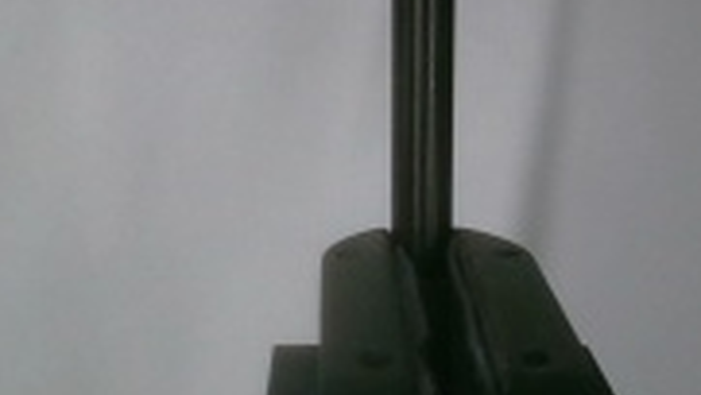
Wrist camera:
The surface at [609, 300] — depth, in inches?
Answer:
8.4
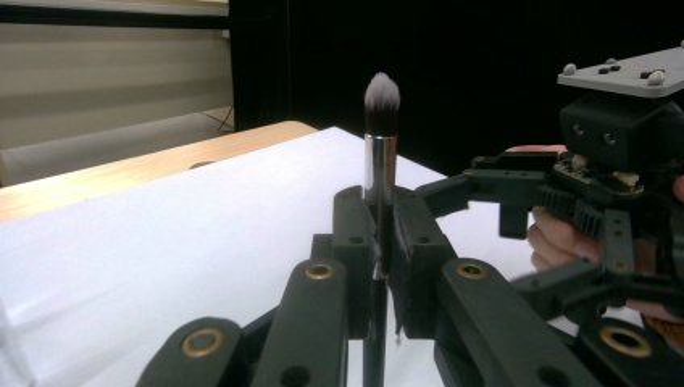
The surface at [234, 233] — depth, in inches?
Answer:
13.7
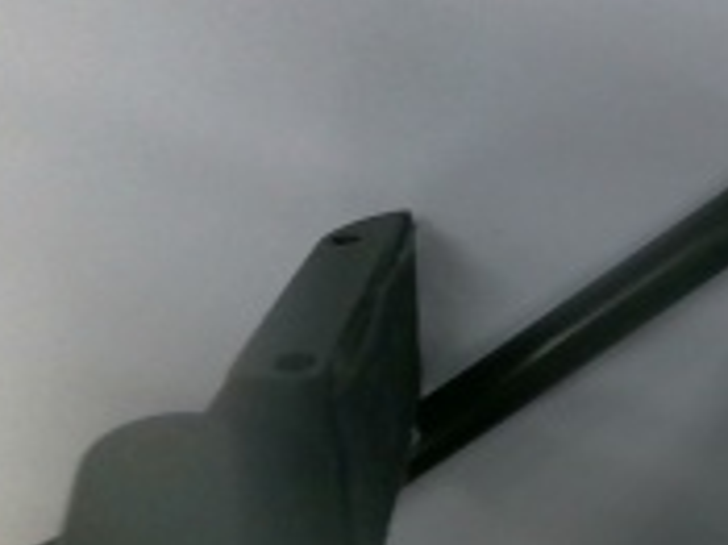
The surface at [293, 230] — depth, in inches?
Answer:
4.3
